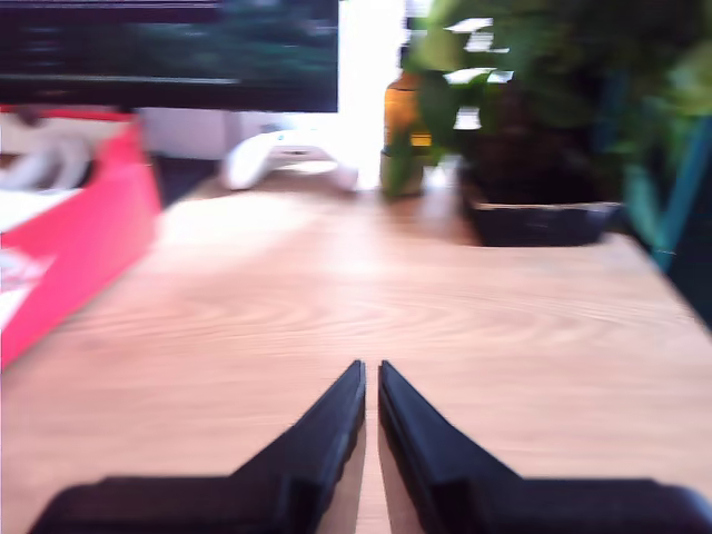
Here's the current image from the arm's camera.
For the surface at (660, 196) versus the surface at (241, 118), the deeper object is the surface at (241, 118).
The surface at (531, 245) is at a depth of 45.3 centimetres.
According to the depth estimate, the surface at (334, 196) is 55.5 centimetres from the camera.
